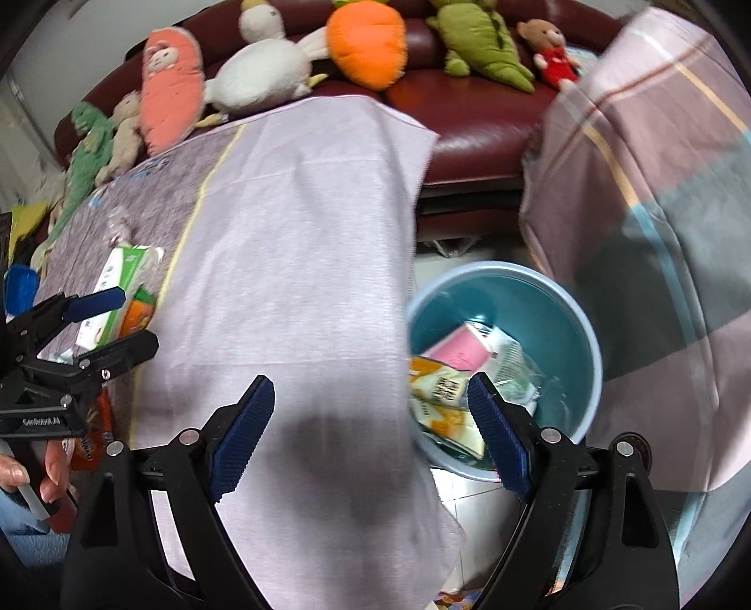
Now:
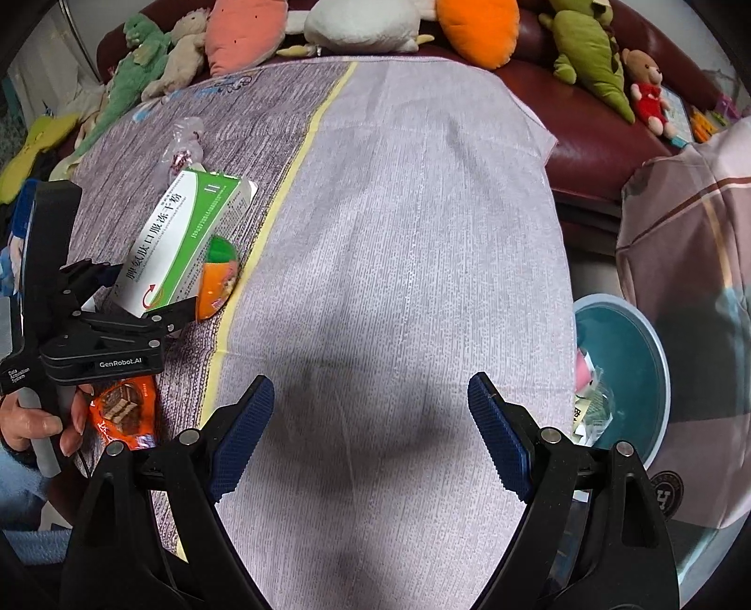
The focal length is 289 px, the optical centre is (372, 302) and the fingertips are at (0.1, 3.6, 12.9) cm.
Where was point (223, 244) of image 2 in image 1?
[138, 295]
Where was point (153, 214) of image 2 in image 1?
[98, 282]
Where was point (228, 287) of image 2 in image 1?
[143, 323]
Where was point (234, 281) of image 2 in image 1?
[147, 319]
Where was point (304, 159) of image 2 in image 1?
[193, 222]
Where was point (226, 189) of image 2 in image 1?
[139, 257]
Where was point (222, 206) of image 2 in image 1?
[136, 269]
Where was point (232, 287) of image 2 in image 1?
[145, 323]
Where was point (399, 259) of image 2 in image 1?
[238, 280]
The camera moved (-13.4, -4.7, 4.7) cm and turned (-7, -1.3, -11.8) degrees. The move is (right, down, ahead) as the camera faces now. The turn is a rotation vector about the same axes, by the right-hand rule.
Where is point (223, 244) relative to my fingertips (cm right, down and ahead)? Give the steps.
Match in image 1: (138, 295)
Lens distortion: too large to triangulate
Depth: about 20.0 cm
Right of the camera: about -11.6 cm
Down from the camera: about -4.5 cm
Offset = (right, down, depth) - fingertips = (-11.6, -4.5, 20.0) - (0.1, 3.6, 12.9) = (-11.7, -8.1, 7.1) cm
If I closed now, would that point be between the fingertips? no
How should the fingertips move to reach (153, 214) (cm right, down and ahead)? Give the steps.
Match in image 1: (98, 282)
Lens distortion: too large to triangulate
Depth: about 19.4 cm
Right of the camera: about -19.5 cm
Down from the camera: about -7.9 cm
Offset = (right, down, depth) - fingertips = (-19.5, -7.9, 19.4) - (0.1, 3.6, 12.9) = (-19.6, -11.5, 6.5) cm
If I closed now, would that point be between the fingertips? no
